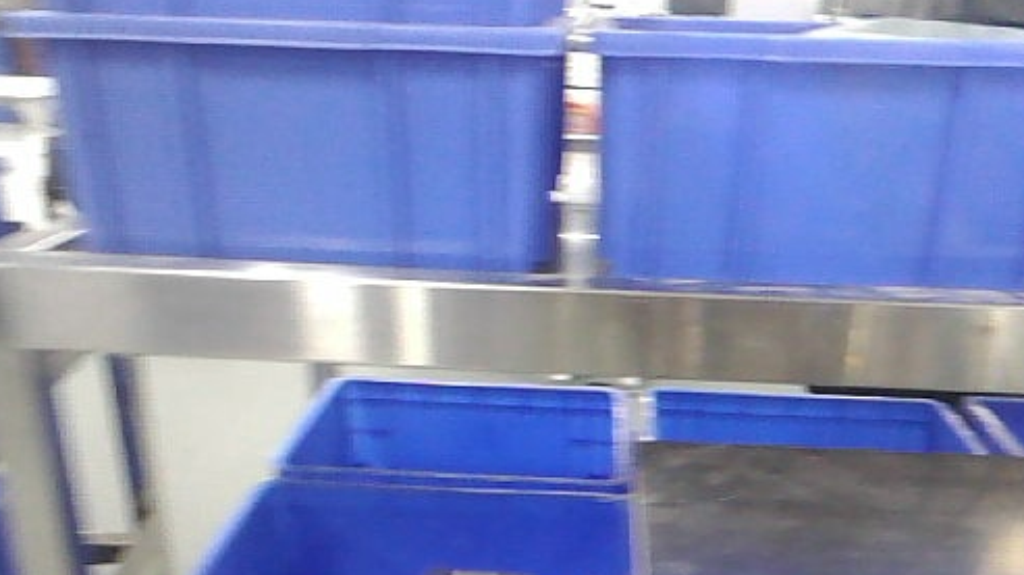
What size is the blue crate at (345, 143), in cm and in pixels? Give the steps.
True size ≈ 32.7 cm
Edges: (70, 136), (560, 150)
Size in pixels = sqrt((560 - 70)^2 + (150 - 136)^2) = 490 px
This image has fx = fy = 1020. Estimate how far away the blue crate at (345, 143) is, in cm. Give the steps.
Depth = focal length * true size / size in pixels = 1020 * 32.7 / 490 = 68.1 cm
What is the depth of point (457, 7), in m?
0.648
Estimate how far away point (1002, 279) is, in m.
0.712
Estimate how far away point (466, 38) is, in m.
0.630
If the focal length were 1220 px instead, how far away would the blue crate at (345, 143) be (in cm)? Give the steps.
Depth = focal length * true size / size in pixels = 1220 * 32.7 / 490 = 81.4 cm
